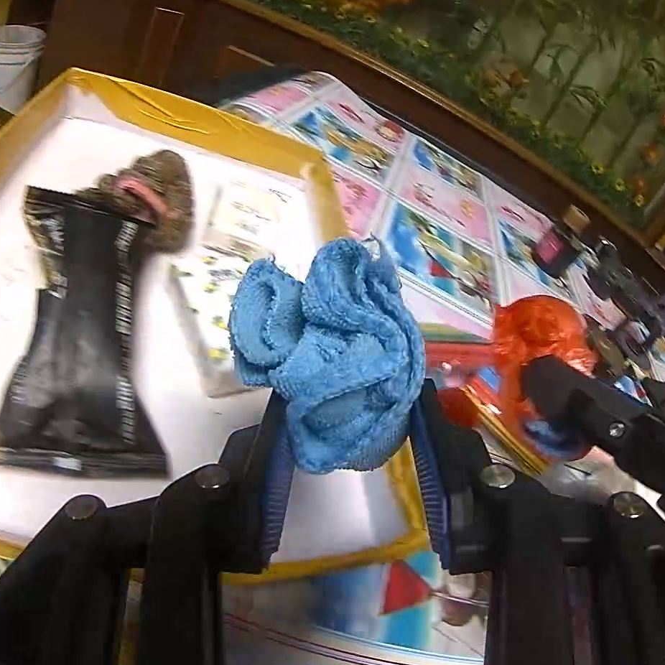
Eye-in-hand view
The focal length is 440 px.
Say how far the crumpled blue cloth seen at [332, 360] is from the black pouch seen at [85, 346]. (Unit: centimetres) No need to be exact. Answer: approximately 11 centimetres
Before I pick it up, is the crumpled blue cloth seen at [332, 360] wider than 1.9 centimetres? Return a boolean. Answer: true
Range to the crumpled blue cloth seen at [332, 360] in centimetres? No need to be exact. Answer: approximately 10 centimetres
